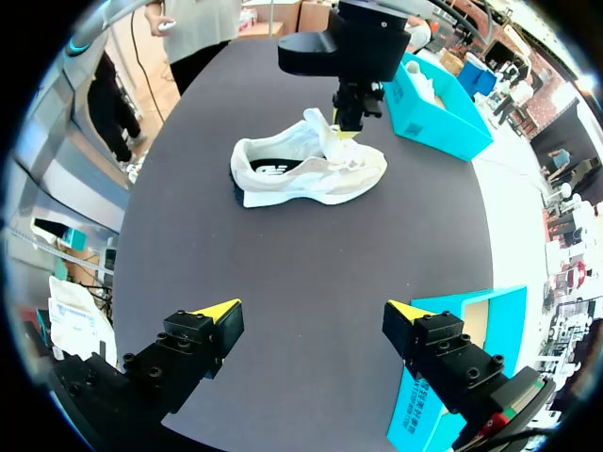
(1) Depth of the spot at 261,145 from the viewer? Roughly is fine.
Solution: Looks like 29 cm.
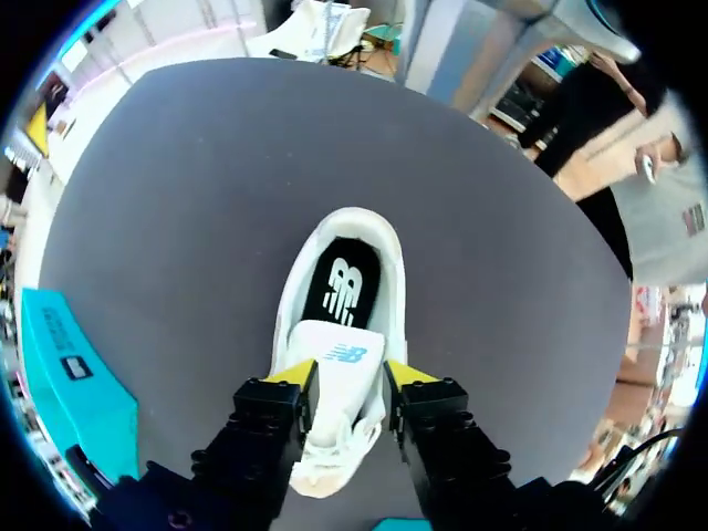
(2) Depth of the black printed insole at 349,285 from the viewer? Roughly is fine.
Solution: Looks like 20 cm.
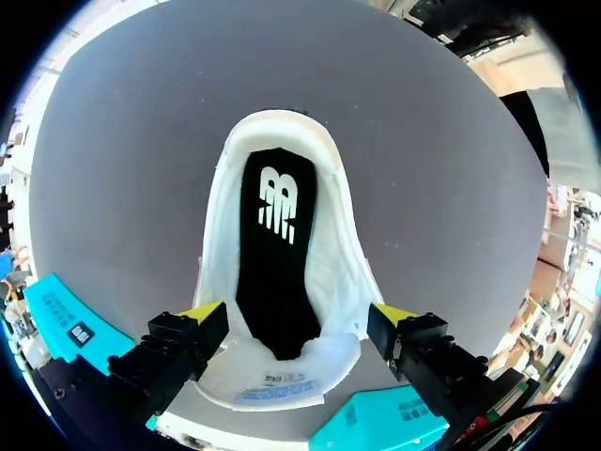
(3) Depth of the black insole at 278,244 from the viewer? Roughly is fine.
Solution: Looks like 16 cm.
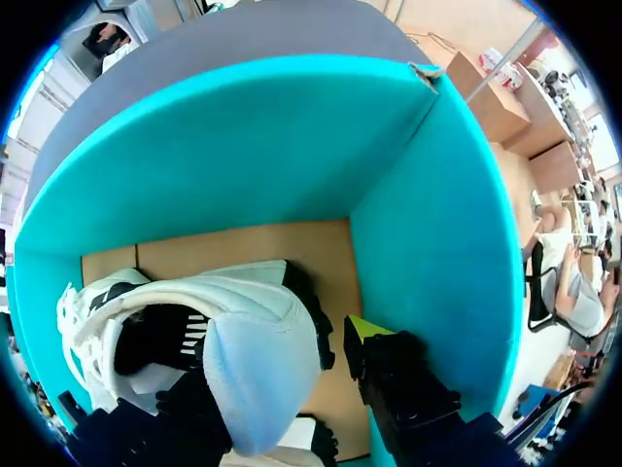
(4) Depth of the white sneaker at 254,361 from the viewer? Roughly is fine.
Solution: Looks like 6 cm.
